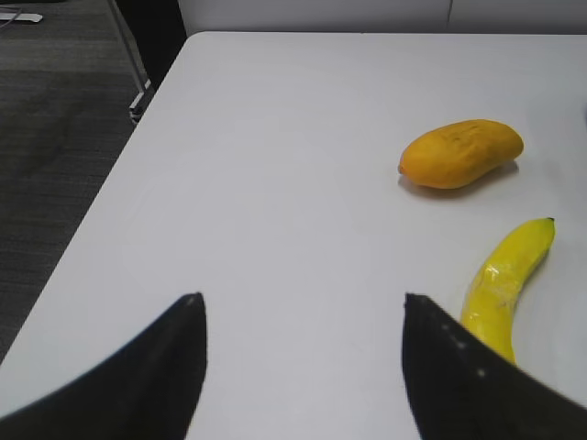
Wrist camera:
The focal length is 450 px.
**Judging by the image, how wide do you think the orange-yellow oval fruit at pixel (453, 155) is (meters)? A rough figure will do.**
0.06

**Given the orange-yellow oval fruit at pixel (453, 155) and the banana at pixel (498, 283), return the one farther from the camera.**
orange-yellow oval fruit

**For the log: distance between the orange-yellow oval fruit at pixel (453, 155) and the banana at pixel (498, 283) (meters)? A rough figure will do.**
0.14

